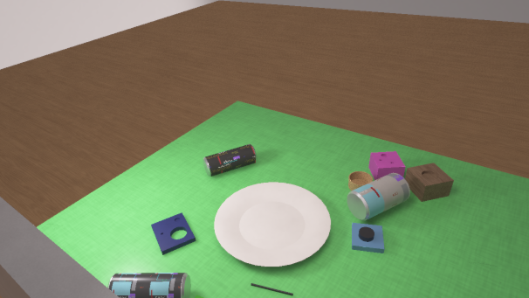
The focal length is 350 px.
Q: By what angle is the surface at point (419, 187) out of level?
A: ~89 degrees.
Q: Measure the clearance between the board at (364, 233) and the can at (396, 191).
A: ~0.9 centimeters.
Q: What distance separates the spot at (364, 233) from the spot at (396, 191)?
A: ~12.2 centimeters.
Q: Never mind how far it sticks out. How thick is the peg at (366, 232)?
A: ~2.9 centimeters.
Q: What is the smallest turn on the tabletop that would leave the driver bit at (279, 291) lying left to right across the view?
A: ~17 degrees.
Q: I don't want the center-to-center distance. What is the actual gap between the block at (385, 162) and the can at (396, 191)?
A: ~2.7 centimeters.
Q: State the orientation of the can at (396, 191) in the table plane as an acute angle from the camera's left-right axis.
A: ~30 degrees.
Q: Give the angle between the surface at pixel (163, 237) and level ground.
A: ~1 degree.
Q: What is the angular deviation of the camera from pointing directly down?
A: ~57 degrees.
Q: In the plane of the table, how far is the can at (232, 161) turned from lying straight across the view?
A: ~25 degrees.
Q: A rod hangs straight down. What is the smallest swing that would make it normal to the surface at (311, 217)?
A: ~17 degrees.
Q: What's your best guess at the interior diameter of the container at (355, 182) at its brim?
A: ~5.0 centimeters.
